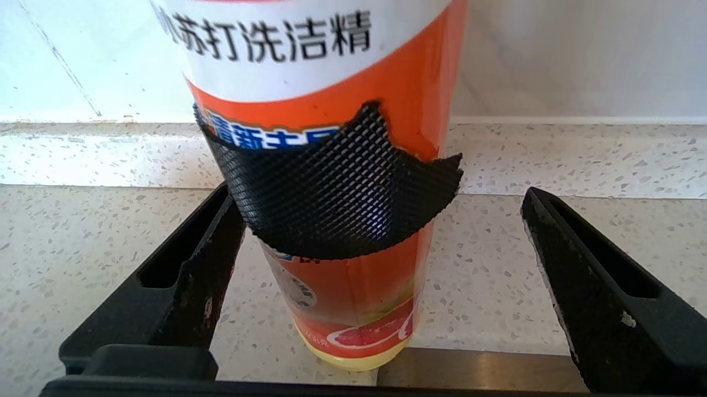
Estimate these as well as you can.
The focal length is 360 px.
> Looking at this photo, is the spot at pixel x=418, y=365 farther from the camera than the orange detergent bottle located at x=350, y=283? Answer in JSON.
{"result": true}
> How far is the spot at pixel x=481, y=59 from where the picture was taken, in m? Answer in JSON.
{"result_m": 0.168}
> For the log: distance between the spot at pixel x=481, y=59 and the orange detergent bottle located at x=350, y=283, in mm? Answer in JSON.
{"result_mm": 132}
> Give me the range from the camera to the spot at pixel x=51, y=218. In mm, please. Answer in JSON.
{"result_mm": 225}
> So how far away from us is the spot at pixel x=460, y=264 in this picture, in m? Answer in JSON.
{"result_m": 0.187}
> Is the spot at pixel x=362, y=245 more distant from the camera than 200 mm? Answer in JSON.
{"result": false}
